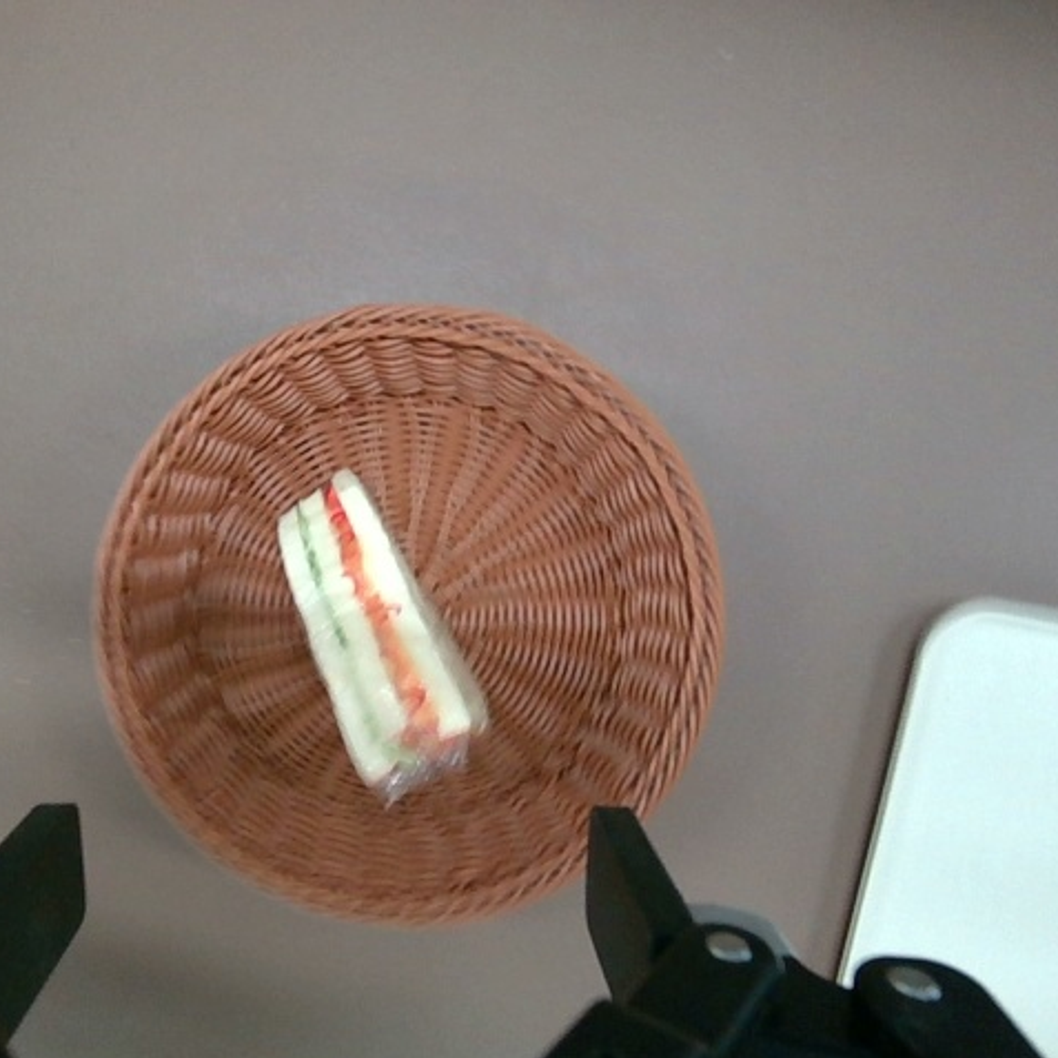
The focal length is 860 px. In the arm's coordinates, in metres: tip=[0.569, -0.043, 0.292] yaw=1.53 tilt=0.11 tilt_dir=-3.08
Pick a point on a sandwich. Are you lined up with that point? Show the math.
Sandwich: at (373, 635)
Where the gripper would land: (379, 644)
Gap right in the picture ~ -0.002 m
Gap up in the picture ~ 0.003 m
Picture right, in the arm's axes = (cos(yaw), sin(yaw)) = (cos(1.53), sin(1.53)) = (0.041, 0.999)
Picture up, in the arm's axes = (-sin(yaw), cos(yaw)) = (-0.999, 0.041)
Move = gap right * picture right + gap up * picture up = -0.002 * (0.041, 0.999) + 0.003 * (-0.999, 0.041) = (-0.003, -0.002) m
Target = tip + move = (0.569, -0.043) + (-0.003, -0.002) = (0.566, -0.045) m
Distance to move = sqrt((-0.003)**2 + (-0.002)**2) = 0.004 m
Lined up (within 0.02 m)? 0.004 < 0.02, so yes
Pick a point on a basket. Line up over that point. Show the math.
Basket: at (566, 599)
Where the gripper would land: (379, 644)
Gap right in the picture ~ 0.093 m
Gap up in the picture ~ 0.007 m
Picture right, in the arm's axes = (cos(yaw), sin(yaw)) = (cos(1.53), sin(1.53)) = (0.041, 0.999)
Picture up, in the arm's axes = (-sin(yaw), cos(yaw)) = (-0.999, 0.041)
Move = gap right * picture right + gap up * picture up = 0.093 * (0.041, 0.999) + 0.007 * (-0.999, 0.041) = (-0.003, 0.093) m
Target = tip + move = (0.569, -0.043) + (-0.003, 0.093) = (0.566, 0.050) m
Distance to move = sqrt((-0.003)**2 + 0.093**2) = 0.093 m
Lined up before the move (within 0.02 m)? 0.093 >= 0.02, so no
